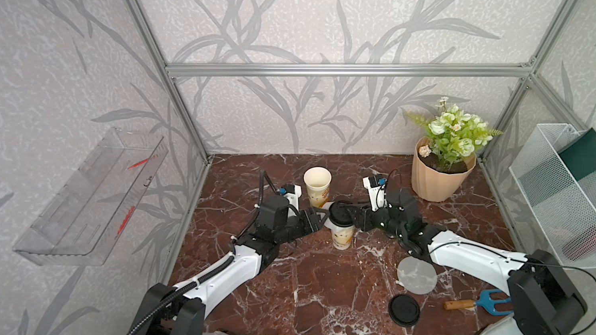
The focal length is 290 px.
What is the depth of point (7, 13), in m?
0.515
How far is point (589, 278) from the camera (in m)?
0.446
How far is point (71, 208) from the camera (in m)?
0.642
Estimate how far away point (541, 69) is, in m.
0.938
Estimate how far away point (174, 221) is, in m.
1.050
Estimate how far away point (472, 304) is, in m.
0.835
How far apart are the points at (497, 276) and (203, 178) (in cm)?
108.1
